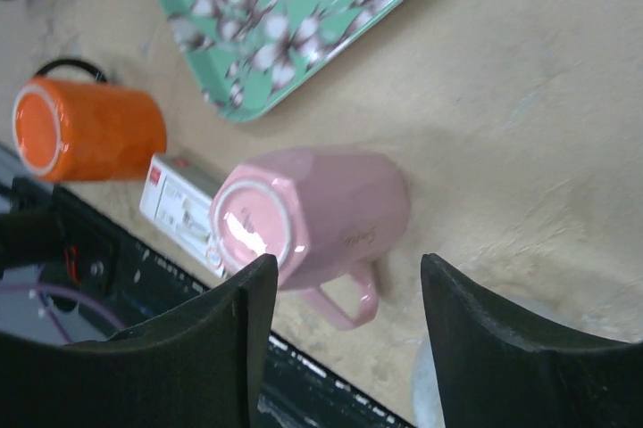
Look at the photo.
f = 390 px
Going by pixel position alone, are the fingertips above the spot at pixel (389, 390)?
Yes.
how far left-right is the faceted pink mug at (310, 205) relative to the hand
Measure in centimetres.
For the faceted pink mug at (310, 205): 1.8 centimetres left.
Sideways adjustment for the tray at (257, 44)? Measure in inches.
2.8 inches left.
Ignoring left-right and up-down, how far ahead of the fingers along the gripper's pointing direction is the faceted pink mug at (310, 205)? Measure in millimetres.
Something like 35 millimetres.
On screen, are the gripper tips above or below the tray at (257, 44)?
The gripper tips appear below the tray at (257, 44) in the photo.
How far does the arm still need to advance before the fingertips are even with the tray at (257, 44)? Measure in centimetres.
Close to 20.9 centimetres.
